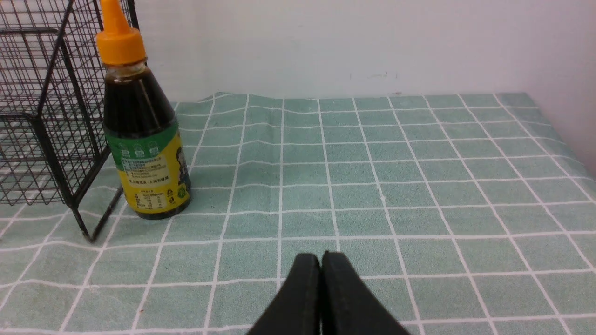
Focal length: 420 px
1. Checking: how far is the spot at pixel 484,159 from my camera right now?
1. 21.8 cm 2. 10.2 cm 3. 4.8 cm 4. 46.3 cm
4
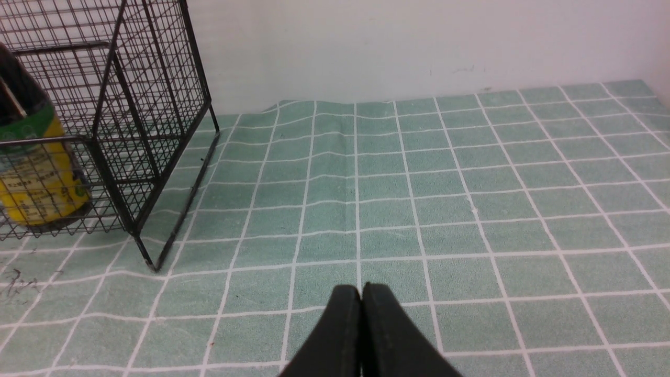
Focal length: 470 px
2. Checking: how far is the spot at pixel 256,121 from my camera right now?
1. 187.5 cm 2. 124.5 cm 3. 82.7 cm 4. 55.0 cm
4
